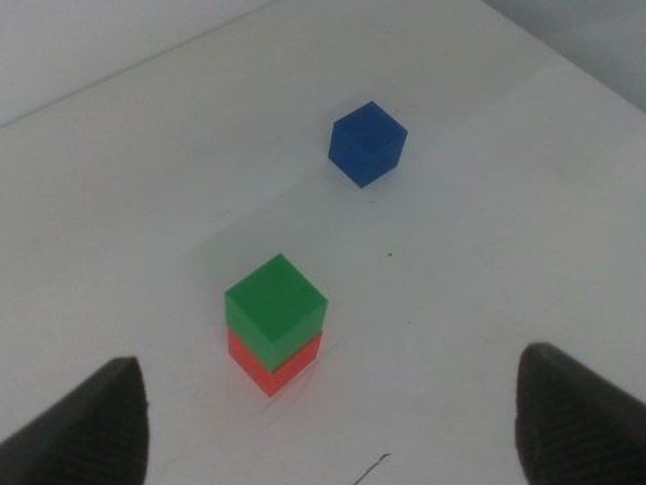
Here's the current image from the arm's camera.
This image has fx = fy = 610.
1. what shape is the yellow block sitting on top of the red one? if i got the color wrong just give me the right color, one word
Green
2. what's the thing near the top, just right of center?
It's a blue cube sitting on its own on the pale surface.
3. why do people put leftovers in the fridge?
The cold slows down bacteria, so the food stays safe to eat for longer.
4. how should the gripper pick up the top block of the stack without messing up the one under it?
Grip it by two opposite sides and lift straight up slowly so the lower block doesn't shift.
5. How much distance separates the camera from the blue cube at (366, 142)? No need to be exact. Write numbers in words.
fifty-seven centimetres
